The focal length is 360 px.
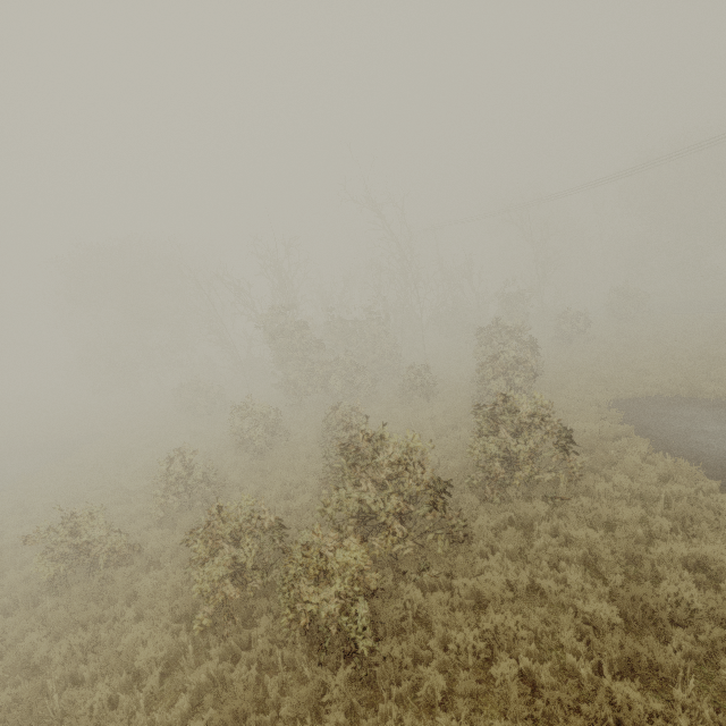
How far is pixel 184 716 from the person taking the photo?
575 centimetres

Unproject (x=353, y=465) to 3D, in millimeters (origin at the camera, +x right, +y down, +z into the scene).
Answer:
(-199, 2119, 7492)

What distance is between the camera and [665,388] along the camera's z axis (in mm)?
15172

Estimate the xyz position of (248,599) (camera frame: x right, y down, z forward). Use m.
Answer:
(-2.23, 4.62, 7.09)

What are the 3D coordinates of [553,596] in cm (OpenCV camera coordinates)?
(346, 425, 661)

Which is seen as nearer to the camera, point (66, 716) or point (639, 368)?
point (66, 716)

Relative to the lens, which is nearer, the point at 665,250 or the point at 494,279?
the point at 665,250

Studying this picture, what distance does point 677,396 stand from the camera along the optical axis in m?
14.6

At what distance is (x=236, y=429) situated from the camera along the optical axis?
1545 centimetres

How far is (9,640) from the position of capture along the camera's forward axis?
7535 millimetres

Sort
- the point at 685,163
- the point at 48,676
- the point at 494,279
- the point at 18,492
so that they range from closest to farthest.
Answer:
1. the point at 48,676
2. the point at 18,492
3. the point at 685,163
4. the point at 494,279

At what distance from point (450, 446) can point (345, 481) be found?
226 inches

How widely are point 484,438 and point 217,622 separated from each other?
7.16 metres

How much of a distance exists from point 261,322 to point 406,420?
8.90m

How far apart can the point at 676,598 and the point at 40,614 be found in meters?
12.8

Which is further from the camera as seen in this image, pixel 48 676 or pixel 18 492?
pixel 18 492

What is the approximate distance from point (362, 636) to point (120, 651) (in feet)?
17.4

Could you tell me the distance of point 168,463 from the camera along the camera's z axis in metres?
11.8

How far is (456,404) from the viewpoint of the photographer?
16.8m

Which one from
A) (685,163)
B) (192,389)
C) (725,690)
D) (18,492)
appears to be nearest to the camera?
(725,690)

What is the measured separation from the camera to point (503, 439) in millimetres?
8953
